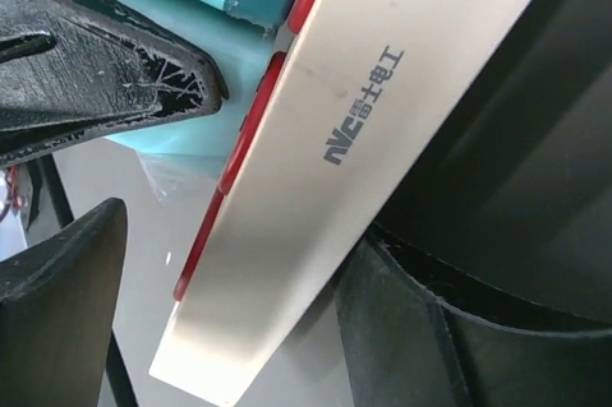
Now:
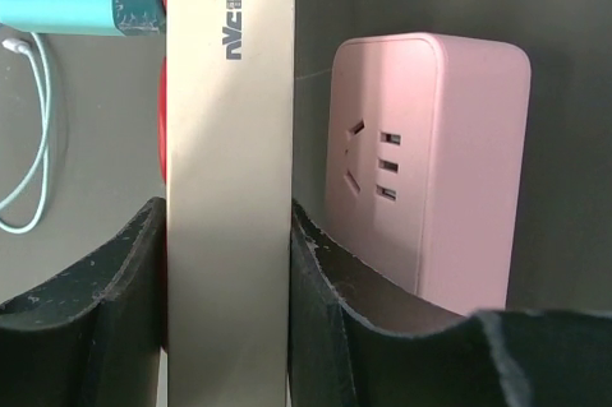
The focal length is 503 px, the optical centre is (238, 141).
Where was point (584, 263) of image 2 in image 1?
out of view
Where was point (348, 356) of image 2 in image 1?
on the gripper
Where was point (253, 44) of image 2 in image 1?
moved
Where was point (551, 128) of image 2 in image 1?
out of view
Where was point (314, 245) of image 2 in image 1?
on the gripper
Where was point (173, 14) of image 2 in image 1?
moved
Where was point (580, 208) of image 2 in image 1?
out of view
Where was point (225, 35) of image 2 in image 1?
moved
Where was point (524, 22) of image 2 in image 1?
out of view
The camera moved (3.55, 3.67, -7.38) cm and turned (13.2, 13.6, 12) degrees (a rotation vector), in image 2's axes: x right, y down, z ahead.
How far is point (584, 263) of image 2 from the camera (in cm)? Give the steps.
Same point in image 1: out of view, so can't triangulate
Depth by eye ≈ 11.9 cm
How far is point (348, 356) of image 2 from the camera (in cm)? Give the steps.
Same point in image 1: it moves with the camera, so can't triangulate
Depth by eye ≈ 6.2 cm
